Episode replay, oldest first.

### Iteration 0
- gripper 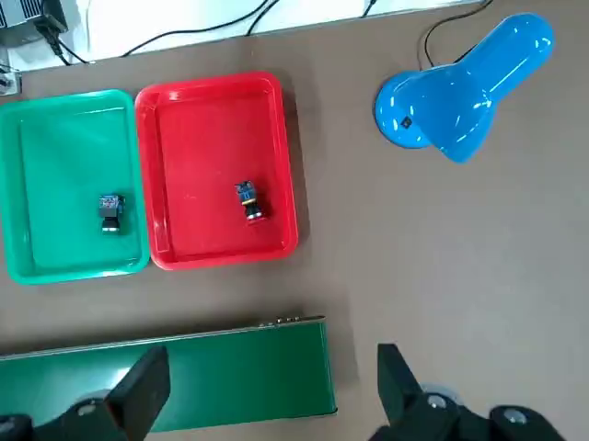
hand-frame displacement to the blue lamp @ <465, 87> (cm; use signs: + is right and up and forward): 17.0, 16.1, 20.3

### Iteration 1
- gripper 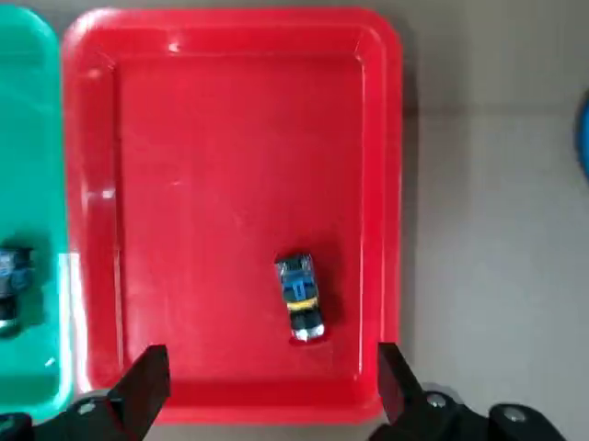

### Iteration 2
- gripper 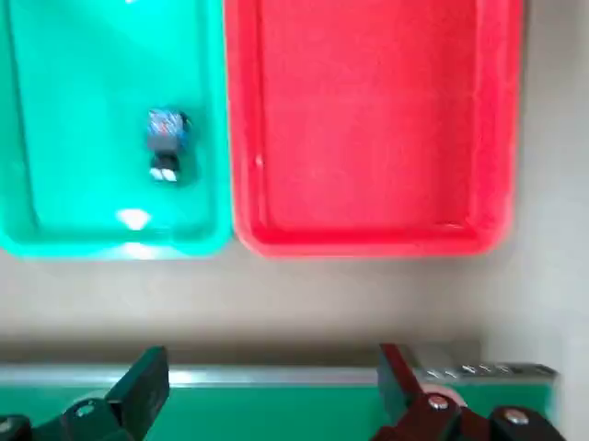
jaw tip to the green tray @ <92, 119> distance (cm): 34.6

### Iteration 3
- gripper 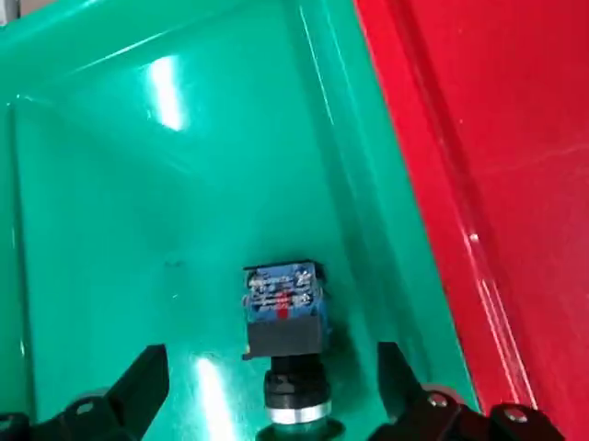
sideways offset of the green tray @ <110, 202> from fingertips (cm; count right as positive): -10.6
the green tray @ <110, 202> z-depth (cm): 21.8

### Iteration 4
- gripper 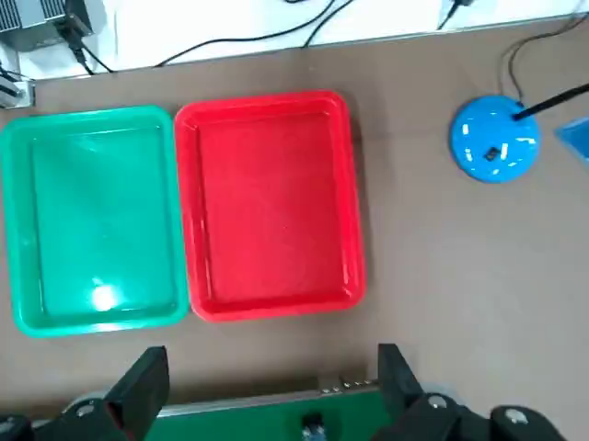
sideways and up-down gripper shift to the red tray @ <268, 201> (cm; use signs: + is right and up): -3.6, 3.9
